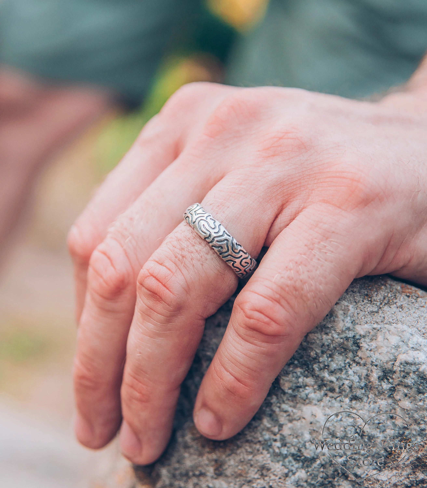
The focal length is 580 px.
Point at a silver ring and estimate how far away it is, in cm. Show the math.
Pixel: (220, 240)
Edges: (189, 207), (251, 272)
Size in the image = √((251 - 189)² + (272 - 207)²) = 90 px
Physical size ≈ 2.1 cm
Distance from the camera = focal length × physical size / size in the image = 580 × 2.1 / 90 = 13.5 cm
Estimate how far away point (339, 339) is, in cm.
14.0
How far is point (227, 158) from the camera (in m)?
0.15
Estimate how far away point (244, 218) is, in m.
0.14
